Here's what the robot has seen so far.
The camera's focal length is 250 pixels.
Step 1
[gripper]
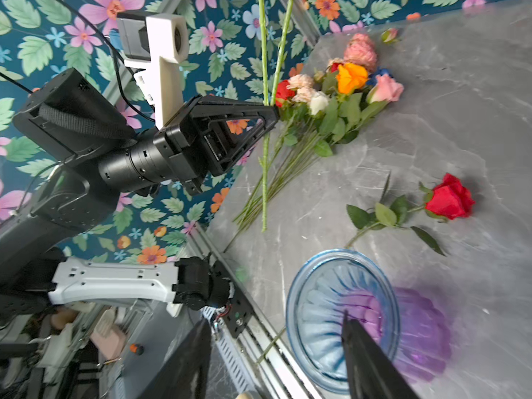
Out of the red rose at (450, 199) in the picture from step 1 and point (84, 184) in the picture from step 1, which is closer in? Point (84, 184) in the picture from step 1.
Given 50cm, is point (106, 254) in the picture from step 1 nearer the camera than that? No.
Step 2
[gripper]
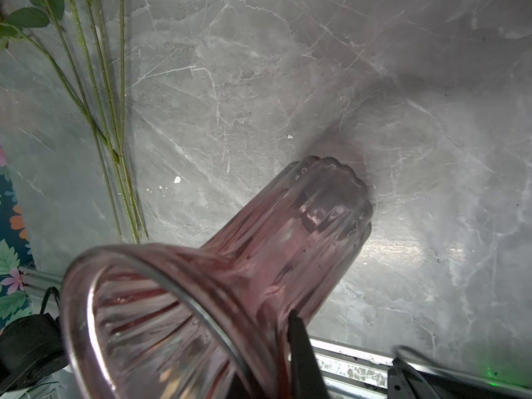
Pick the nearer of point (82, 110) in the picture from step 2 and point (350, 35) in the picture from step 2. Point (350, 35) in the picture from step 2.
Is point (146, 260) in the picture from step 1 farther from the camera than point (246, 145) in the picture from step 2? Yes.
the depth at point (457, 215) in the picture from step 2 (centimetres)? About 21.4cm.
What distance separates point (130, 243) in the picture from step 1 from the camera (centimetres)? About 77.6cm.
